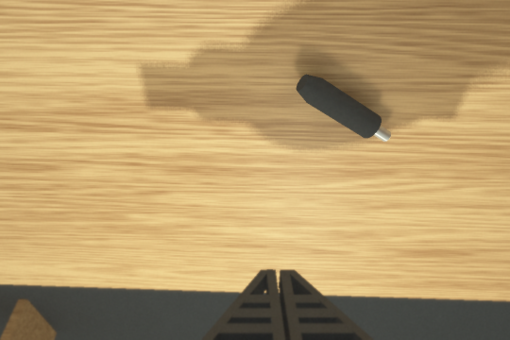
In 3D, how far are the fingertips from the plug? (Unit: centimeters)

About 9.6 centimetres.

How far are the fingers' ends from the spot at pixel (146,97)? (Unit: centimeters)

About 11.9 centimetres.

Which direction, left or right, aligns the end effector with the spot at pixel (287,185)?

Right.

How far in front of the tool tip does the spot at pixel (287,185) sit along the gripper's axis, ignoring sideways offset? (Unit: centimeters)

About 11.6 centimetres.

